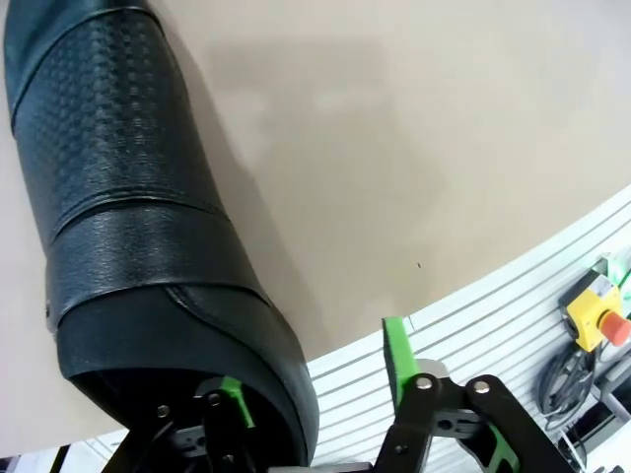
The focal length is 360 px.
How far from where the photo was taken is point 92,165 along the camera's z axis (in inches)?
3.44

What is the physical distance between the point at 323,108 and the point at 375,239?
2.75 inches

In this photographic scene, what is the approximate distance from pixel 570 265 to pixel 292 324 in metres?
0.393

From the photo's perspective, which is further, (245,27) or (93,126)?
(245,27)

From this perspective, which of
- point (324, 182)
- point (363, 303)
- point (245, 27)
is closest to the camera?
point (245, 27)

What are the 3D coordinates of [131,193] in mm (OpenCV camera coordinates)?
(-50, -14, 87)

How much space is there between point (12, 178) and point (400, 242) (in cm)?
21.4

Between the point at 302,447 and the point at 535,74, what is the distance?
0.214 m

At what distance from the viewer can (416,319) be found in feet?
1.237

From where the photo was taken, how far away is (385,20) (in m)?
0.138

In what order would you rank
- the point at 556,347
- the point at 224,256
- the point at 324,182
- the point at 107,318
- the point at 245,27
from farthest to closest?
the point at 556,347
the point at 324,182
the point at 245,27
the point at 224,256
the point at 107,318

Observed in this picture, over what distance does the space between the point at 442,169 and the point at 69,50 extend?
172mm

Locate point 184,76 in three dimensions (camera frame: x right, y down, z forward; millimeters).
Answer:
(-58, -74, 138)

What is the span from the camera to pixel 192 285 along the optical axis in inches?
3.45

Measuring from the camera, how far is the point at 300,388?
11.9cm

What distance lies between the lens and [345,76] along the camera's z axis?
14.7cm

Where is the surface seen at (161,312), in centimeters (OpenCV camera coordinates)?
(-3.8, 1.7, 8.0)

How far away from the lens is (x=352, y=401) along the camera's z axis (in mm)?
416

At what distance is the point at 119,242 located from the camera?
8.2 centimetres

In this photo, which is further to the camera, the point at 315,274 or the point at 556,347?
the point at 556,347

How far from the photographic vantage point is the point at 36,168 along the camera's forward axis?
0.096 m

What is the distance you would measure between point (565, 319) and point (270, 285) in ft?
1.463

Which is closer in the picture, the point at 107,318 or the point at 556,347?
the point at 107,318
